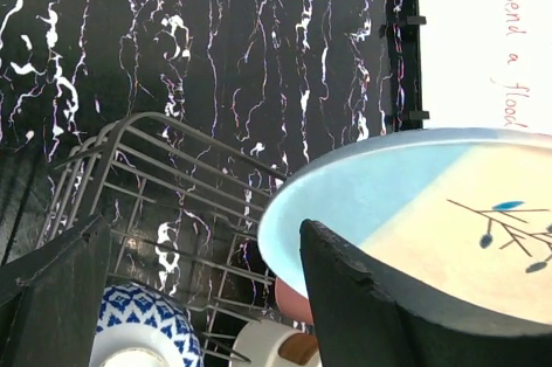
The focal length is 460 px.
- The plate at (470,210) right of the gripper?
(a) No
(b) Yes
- (b)
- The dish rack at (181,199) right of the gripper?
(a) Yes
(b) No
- (b)
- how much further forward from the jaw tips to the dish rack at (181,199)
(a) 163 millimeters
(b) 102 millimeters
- (a)
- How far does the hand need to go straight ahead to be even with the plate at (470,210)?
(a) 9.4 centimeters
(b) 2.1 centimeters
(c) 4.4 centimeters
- (c)
